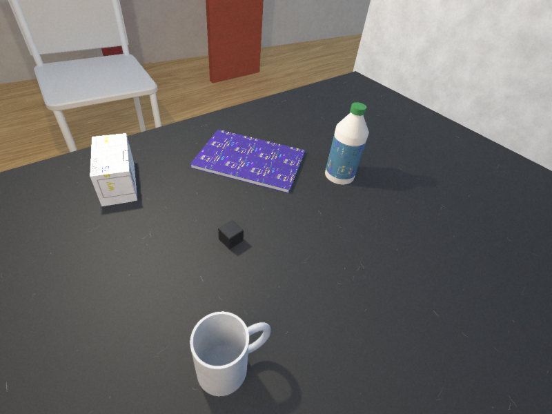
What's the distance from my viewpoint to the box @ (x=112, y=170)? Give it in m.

It's roughly 0.62 meters from the lens.

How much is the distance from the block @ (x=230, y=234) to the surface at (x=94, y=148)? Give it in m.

Close to 0.33 meters.

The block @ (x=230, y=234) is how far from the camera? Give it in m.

It's about 0.59 meters away.

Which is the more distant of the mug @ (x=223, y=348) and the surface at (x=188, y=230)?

It would be the surface at (x=188, y=230).

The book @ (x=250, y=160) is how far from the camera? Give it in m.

0.78 meters.

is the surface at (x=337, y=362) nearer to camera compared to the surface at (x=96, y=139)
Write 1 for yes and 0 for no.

1

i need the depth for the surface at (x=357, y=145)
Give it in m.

0.69 meters, roughly.

